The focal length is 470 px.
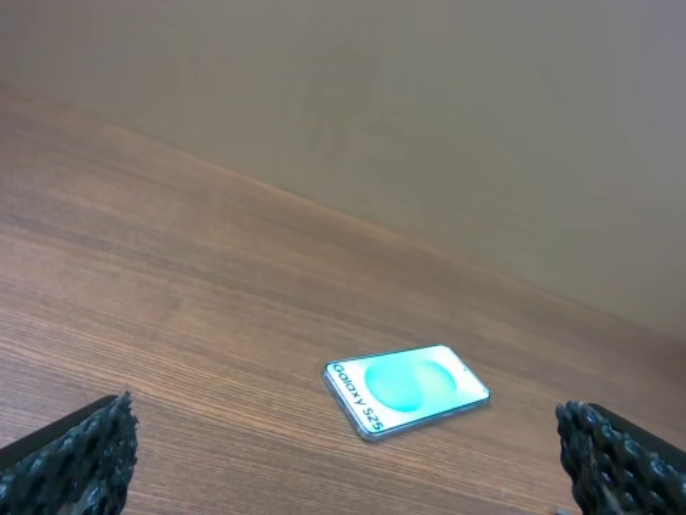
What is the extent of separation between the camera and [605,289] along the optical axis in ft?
2.199

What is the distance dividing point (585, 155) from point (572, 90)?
8.5cm

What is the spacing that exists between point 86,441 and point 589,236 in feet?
2.211

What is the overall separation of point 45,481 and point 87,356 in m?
0.252

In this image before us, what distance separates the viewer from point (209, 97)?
0.557m

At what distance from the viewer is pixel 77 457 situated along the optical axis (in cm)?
7.7

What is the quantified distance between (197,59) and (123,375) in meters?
0.389

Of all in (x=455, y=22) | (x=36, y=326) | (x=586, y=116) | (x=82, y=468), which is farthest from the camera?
(x=586, y=116)

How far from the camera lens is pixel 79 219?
401mm

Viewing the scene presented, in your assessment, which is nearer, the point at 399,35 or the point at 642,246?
the point at 399,35

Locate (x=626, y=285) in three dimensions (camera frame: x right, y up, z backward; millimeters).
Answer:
(420, -41, -666)

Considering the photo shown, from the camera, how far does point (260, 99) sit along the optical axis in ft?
1.822

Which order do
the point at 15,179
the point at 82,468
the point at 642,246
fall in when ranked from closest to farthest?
1. the point at 82,468
2. the point at 15,179
3. the point at 642,246

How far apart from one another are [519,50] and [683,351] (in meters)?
0.521

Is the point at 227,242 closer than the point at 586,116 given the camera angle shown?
Yes

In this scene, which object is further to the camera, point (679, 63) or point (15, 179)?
point (679, 63)

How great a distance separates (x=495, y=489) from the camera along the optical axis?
324 millimetres

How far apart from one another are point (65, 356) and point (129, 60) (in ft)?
1.286

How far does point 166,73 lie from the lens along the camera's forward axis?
1.790ft

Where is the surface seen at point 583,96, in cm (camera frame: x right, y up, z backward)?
(28.6, 19.1, -53.7)

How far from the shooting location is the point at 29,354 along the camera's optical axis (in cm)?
27.7

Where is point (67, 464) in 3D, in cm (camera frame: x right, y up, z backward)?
(-4.4, -3.3, -7.5)

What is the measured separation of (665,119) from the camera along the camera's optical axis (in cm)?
54.6
